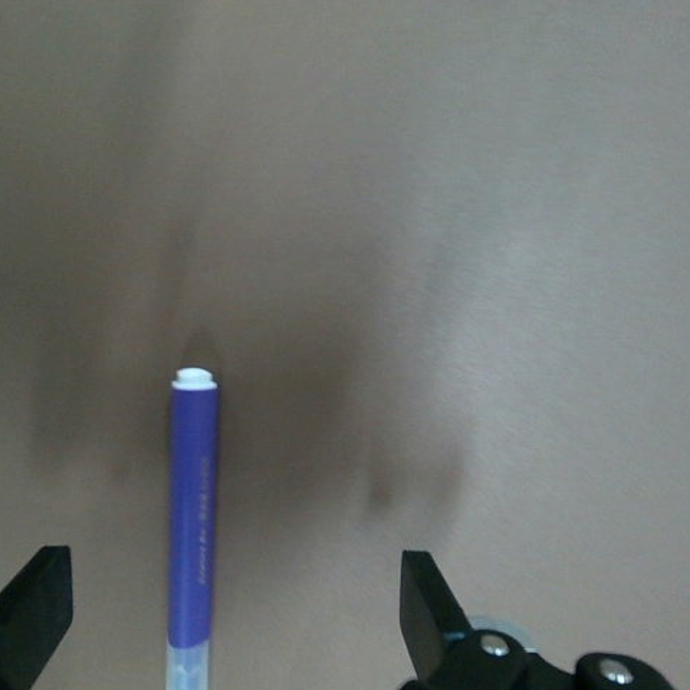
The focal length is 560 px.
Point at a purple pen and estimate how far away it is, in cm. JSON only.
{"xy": [193, 519], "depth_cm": 19.4}
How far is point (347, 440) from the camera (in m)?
0.193
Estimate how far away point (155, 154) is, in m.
0.195
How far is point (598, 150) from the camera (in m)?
0.176
